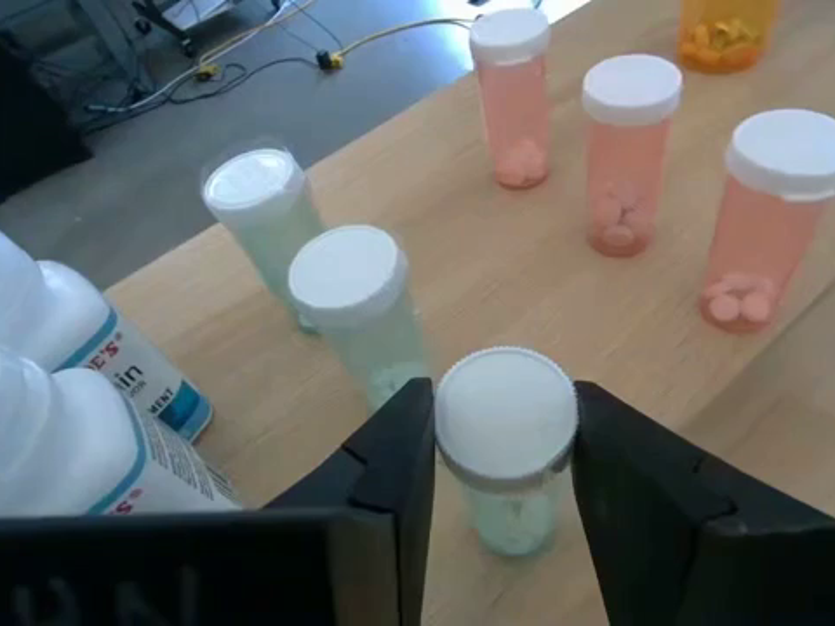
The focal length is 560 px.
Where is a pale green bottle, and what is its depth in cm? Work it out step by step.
Location: (503, 442)
Edge pixels: (440, 455), (570, 448)
Apparent span = √((570 - 440)² + (455 - 448)²) = 130 px
Actual span ≈ 2.2 cm
Depth = focal length · actual span / apparent span = 560 · 2.2 / 130 = 9.5 cm
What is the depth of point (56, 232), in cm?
196.1
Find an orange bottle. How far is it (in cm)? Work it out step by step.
Location: (721, 26)
Edge pixels: (679, 37), (769, 37)
Apparent span = 769 - 679 = 90 px
Actual span ≈ 3.8 cm
Depth = focal length · actual span / apparent span = 560 · 3.8 / 90 = 23.6 cm
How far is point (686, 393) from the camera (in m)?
0.161
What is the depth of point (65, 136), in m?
2.228
